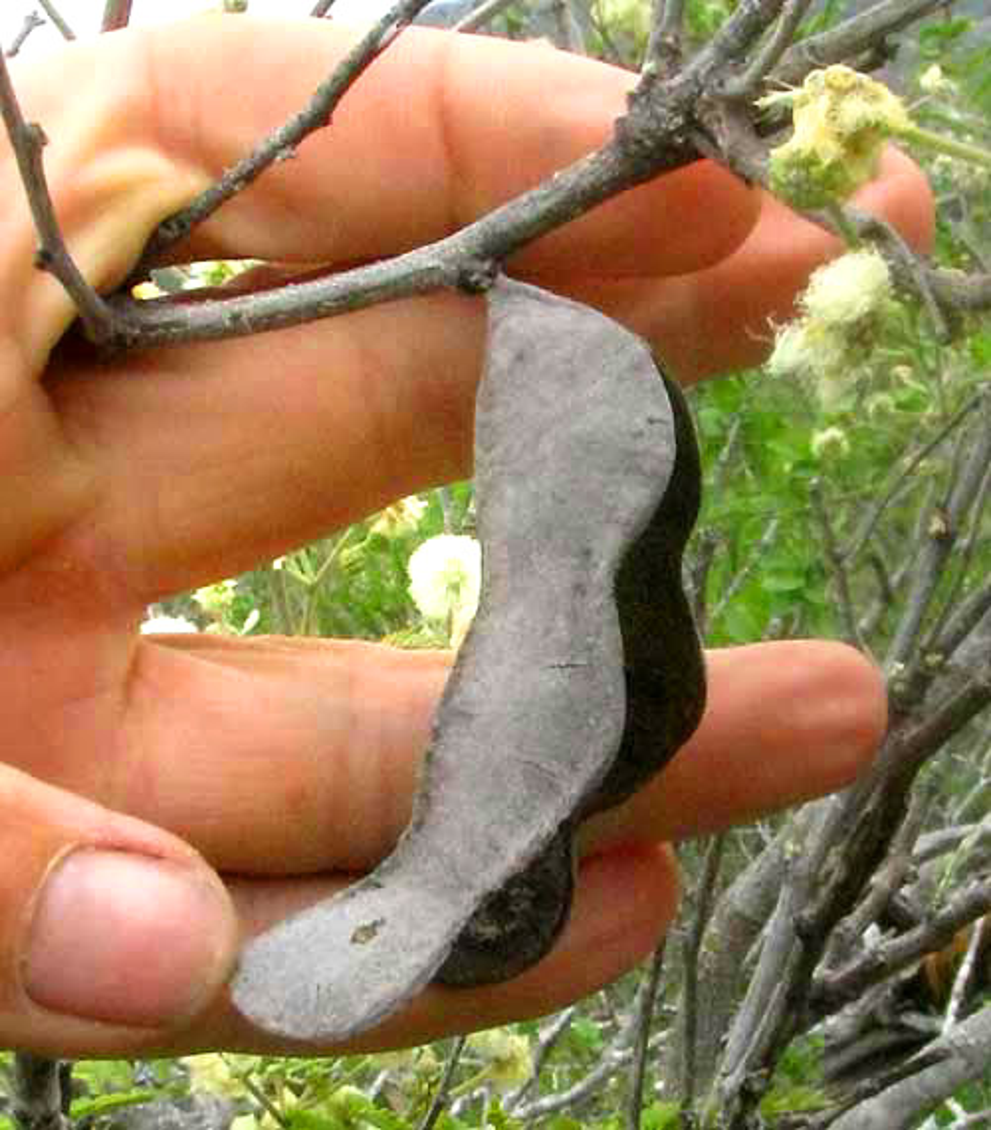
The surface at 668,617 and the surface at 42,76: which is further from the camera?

the surface at 42,76

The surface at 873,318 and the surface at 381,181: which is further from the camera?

the surface at 381,181

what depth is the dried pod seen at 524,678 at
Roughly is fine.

about 233 mm

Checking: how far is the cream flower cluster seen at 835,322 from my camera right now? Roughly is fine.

about 248 mm

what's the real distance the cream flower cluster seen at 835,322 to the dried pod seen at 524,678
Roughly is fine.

about 43 mm

